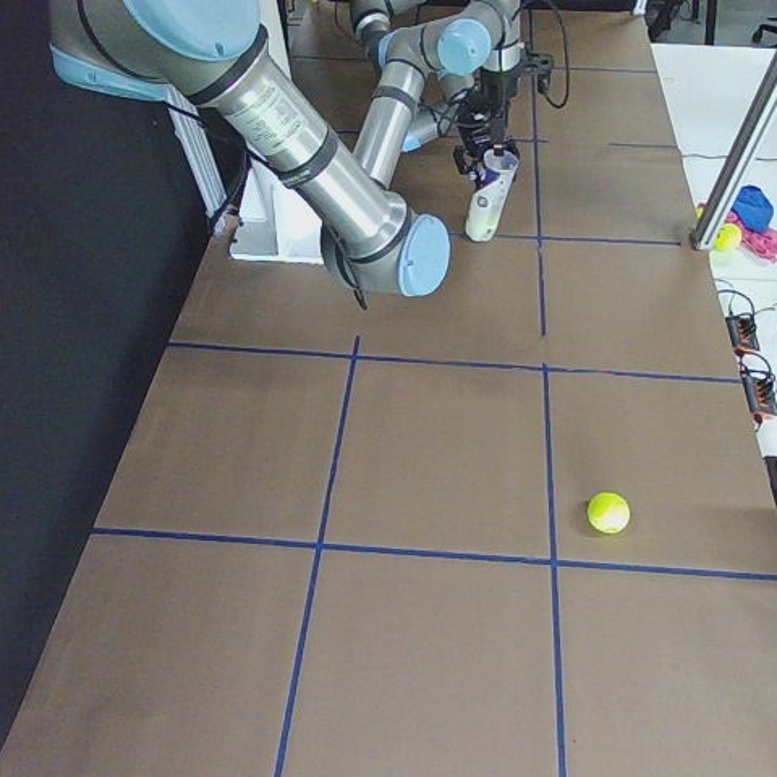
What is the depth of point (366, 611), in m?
0.962
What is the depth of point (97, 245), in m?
1.128
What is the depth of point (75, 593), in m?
0.980
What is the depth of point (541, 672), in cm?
91.2
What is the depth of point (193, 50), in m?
0.563
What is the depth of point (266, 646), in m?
0.933
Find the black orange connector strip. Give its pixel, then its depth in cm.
(760, 389), 128.8 cm
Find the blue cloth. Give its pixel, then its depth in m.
(753, 208), 1.669 m
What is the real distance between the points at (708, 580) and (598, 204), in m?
0.964
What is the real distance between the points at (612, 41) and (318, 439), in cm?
177.7
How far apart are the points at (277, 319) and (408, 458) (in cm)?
45.3
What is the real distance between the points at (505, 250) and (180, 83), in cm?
94.3
